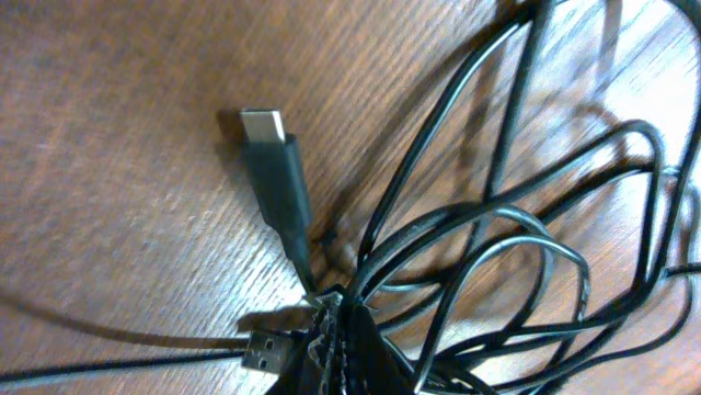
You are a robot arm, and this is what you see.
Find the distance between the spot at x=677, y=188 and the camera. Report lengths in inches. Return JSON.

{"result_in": 5.0}

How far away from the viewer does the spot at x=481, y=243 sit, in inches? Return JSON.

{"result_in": 4.6}

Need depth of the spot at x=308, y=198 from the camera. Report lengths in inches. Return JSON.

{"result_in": 3.4}

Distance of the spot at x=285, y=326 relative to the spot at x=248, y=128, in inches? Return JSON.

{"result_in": 2.7}

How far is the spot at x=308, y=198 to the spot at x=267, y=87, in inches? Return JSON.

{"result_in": 1.1}

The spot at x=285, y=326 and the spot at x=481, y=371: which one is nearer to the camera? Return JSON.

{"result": "spot at x=285, y=326"}

